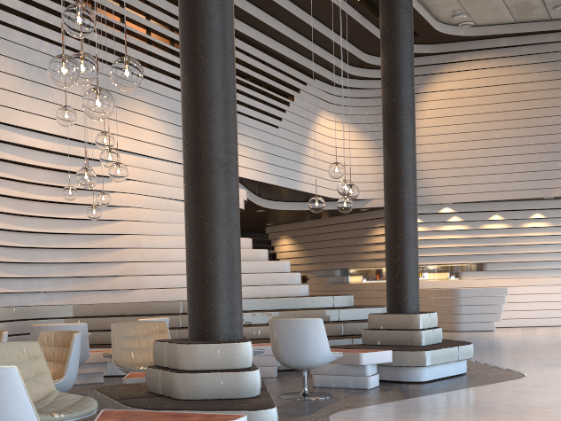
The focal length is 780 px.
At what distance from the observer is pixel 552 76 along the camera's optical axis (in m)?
16.7

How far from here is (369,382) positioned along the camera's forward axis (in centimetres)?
785

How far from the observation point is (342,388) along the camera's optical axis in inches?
313

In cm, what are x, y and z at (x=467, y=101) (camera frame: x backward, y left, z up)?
(-1701, -383, 221)

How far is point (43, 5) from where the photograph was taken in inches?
355

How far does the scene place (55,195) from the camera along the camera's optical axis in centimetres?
929

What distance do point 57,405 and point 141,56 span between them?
693cm

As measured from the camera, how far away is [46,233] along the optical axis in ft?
31.4

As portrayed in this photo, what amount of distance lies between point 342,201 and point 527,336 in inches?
320

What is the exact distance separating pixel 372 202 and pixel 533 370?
8.37m

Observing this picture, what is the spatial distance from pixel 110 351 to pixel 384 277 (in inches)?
430

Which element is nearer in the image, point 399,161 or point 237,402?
point 237,402

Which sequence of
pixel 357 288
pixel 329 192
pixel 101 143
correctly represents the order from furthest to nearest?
pixel 357 288 > pixel 329 192 > pixel 101 143

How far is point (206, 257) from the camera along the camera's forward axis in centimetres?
511

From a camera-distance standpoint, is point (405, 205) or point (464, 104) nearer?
point (405, 205)

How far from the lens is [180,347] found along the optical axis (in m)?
4.92

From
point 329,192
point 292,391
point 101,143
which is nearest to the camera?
point 101,143

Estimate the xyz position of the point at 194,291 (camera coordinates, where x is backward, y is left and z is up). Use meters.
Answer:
(-5.13, 0.57, -0.53)

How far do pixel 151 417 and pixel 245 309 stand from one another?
21.1 ft

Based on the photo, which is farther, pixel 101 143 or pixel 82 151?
pixel 82 151

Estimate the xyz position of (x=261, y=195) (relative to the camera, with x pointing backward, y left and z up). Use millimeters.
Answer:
(-15789, 396, 292)

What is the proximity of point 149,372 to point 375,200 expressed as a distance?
12.4 metres

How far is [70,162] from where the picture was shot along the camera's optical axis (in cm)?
934
